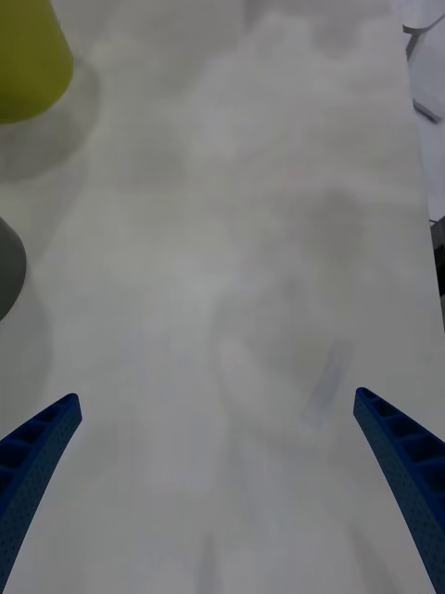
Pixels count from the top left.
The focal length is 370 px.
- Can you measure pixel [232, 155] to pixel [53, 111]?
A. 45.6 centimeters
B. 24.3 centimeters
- B. 24.3 centimeters
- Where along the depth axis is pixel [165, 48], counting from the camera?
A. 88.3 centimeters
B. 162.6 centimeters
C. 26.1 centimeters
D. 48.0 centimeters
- D. 48.0 centimeters
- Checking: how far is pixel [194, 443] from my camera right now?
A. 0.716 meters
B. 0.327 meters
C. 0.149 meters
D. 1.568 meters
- B. 0.327 meters
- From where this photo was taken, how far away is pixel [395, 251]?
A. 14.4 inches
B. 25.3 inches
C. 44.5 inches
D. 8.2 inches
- A. 14.4 inches
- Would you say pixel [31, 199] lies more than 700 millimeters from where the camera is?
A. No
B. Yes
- A. No
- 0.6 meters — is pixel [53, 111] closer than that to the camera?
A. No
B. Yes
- B. Yes
